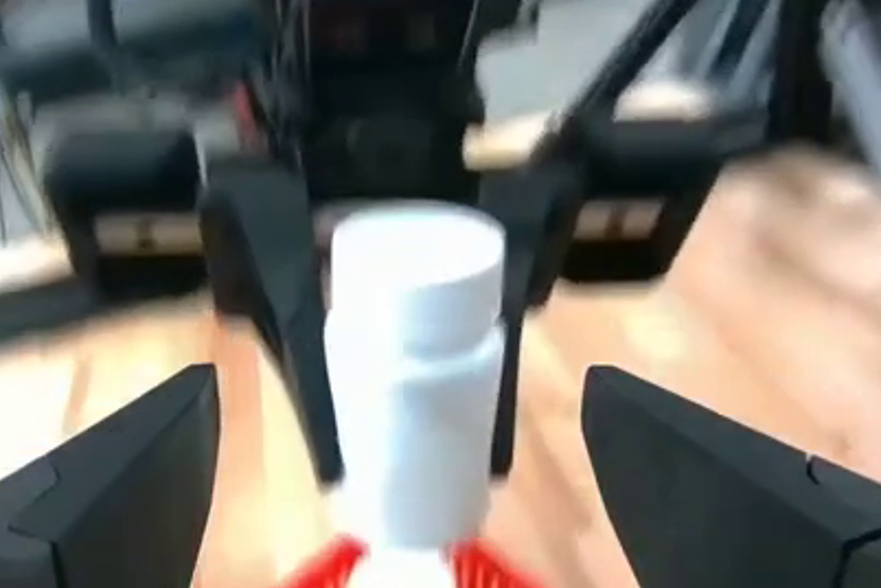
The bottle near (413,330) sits 133 millimetres from the camera.
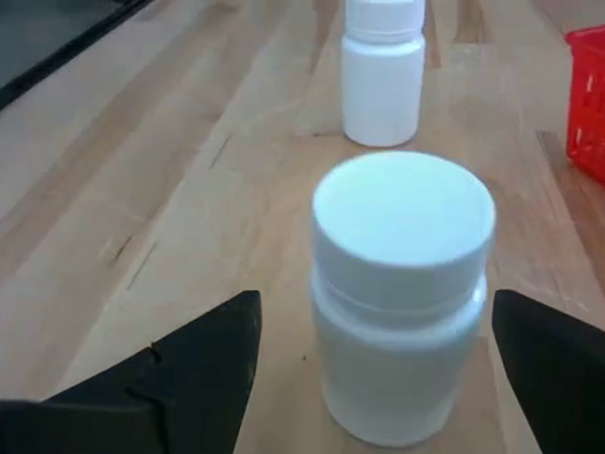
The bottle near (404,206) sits 84 millimetres from the camera.
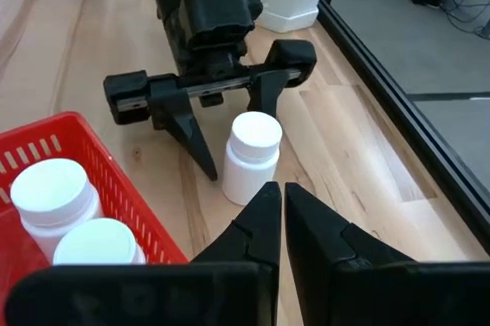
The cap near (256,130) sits 227 millimetres from the camera.
